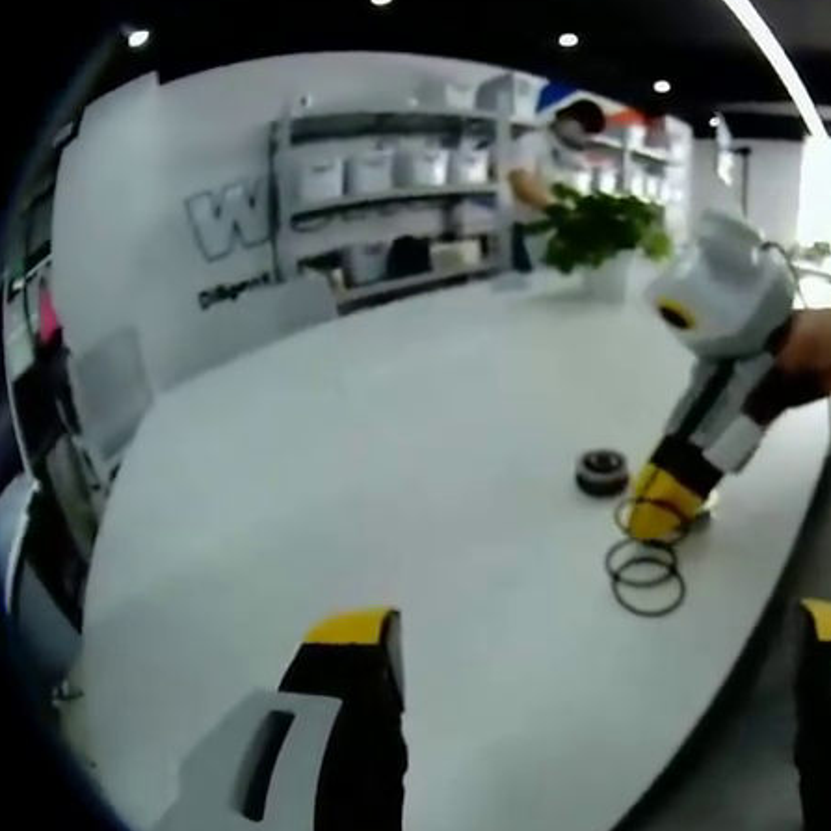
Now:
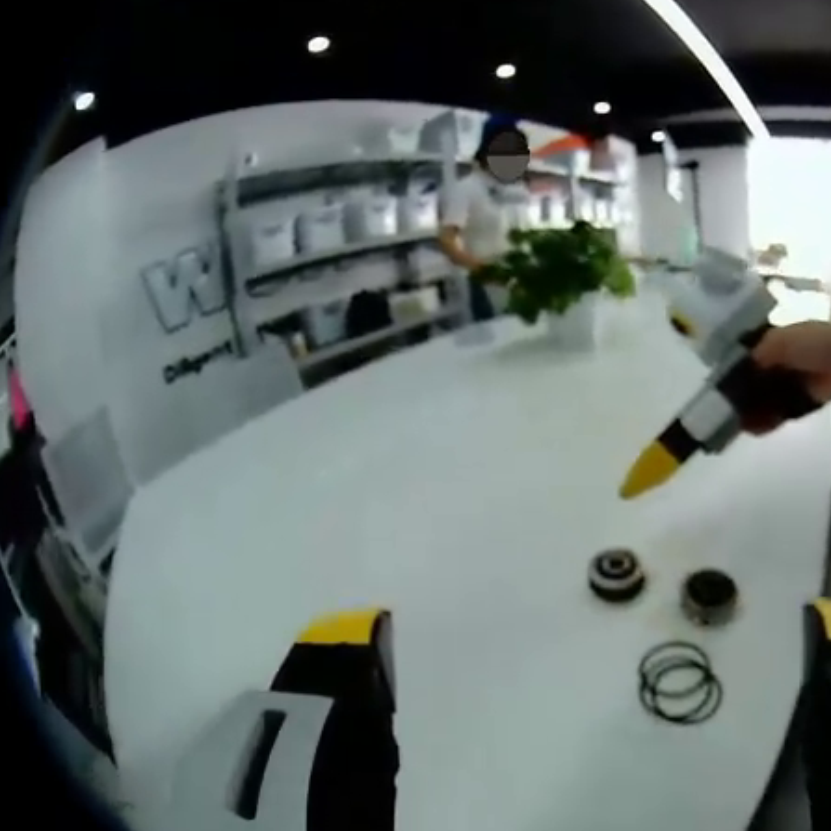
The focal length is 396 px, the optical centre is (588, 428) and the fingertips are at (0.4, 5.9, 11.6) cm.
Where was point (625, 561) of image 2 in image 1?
[612, 459]
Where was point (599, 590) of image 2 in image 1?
[584, 483]
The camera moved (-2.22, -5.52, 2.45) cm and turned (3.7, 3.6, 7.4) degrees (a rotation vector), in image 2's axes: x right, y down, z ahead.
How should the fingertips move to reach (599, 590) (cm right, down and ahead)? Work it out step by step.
In image 1: (584, 483)
Lens distortion: too large to triangulate
Estimated depth ≈ 27.1 cm
Right of the camera ≈ 0.8 cm
Down from the camera ≈ 11.8 cm
From the fingertips = (right, down, depth) − fingertips = (0.8, 11.8, 27.1) − (0.4, 5.9, 11.6) = (0.4, 5.9, 15.5) cm
Between the fingers? no
